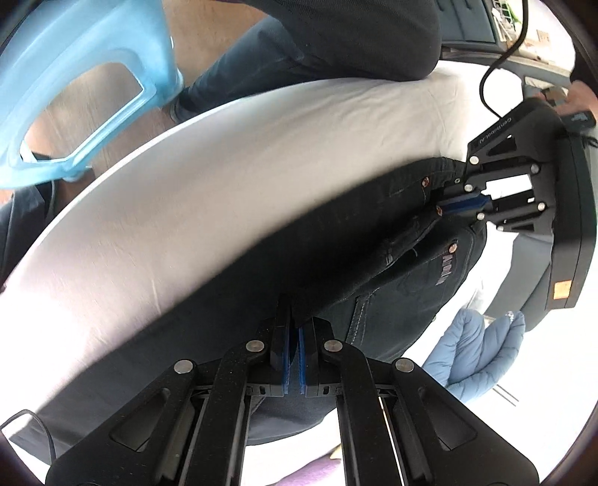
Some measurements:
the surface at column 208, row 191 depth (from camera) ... 0.097 m
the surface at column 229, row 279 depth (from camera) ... 0.110 m
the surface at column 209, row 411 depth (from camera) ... 0.048 m
